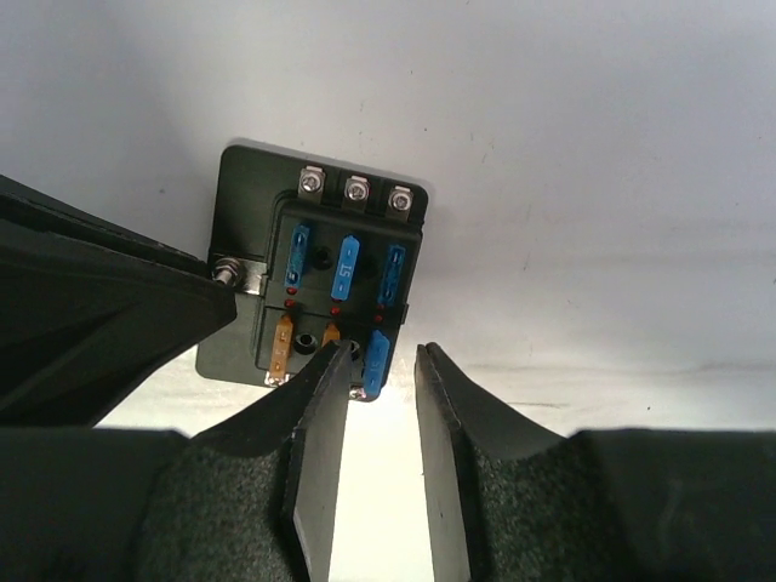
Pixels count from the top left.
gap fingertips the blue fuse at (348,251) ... 0.033 meters
